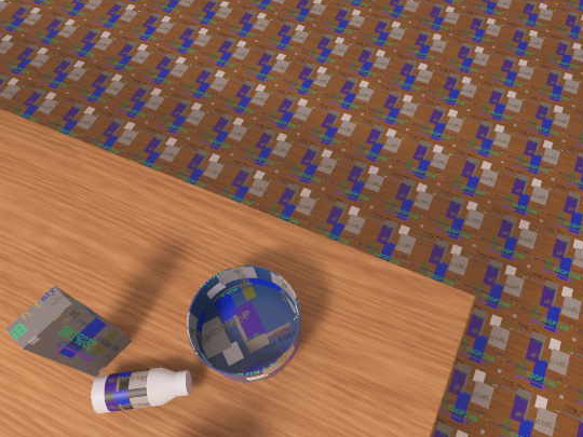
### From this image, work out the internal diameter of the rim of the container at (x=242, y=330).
13.6 cm

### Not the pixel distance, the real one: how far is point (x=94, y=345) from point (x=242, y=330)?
17.9 cm

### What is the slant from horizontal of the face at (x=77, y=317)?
90°

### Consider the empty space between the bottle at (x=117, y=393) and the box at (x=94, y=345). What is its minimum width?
1.4 cm

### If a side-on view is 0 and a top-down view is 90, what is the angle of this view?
61°

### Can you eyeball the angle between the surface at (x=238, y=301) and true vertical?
90°

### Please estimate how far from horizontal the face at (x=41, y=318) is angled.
0°

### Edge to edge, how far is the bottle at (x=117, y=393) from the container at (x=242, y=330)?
2.3 cm

